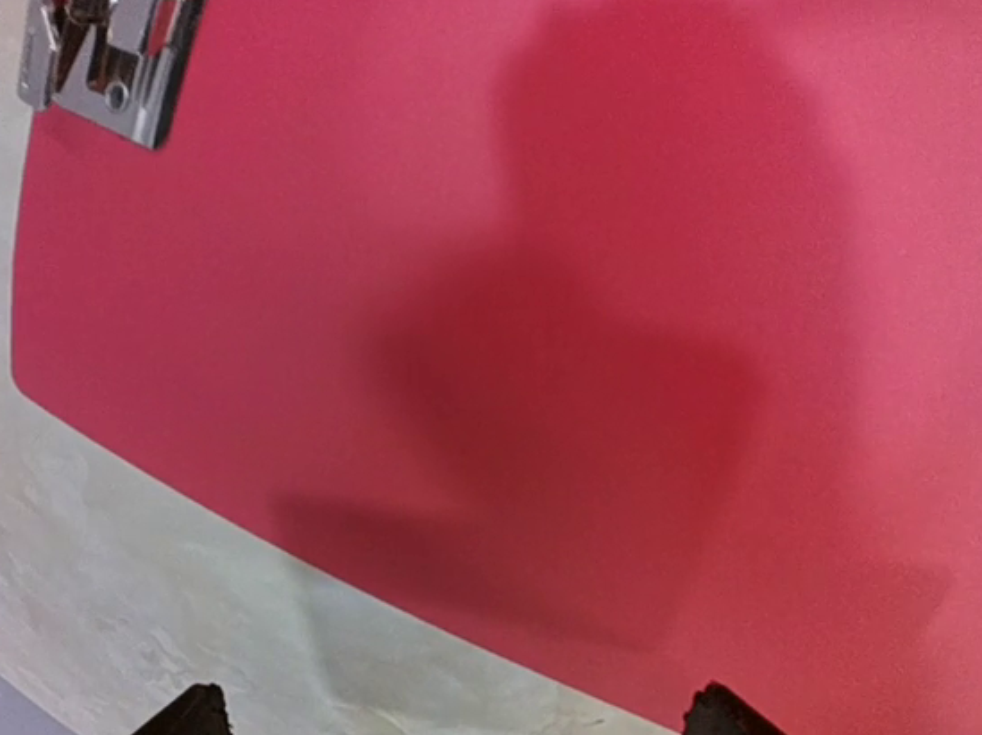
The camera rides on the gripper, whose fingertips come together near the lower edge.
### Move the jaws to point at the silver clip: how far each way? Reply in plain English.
Along its own axes, the gripper should go toward the silver clip by 2.2 inches to the left and 4.2 inches up.

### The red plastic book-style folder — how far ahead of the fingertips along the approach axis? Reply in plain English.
For the fingertips to be even with the red plastic book-style folder, the arm must advance 0.7 inches.

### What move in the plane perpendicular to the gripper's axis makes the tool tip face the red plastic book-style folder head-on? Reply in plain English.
To point right at the red plastic book-style folder, I need to shift 0.7 inches to the right and 2.5 inches up.

